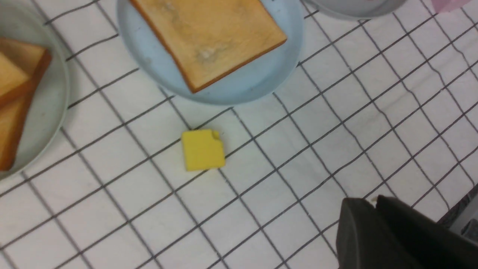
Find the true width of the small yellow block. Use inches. 1.4 inches
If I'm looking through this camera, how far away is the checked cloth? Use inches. Roughly 13.2 inches from the viewpoint.
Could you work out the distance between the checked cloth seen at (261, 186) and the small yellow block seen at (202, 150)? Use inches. Best guess: 3.0 inches.
